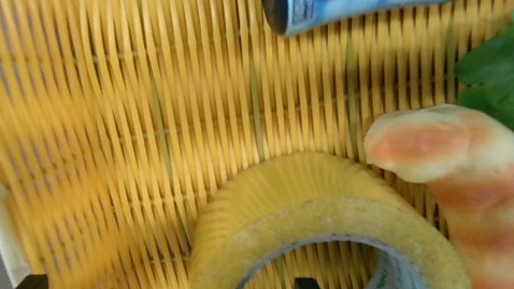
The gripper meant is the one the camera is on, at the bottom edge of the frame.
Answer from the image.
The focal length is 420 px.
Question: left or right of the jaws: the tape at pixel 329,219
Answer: right

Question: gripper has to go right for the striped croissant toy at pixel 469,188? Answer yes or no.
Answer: yes

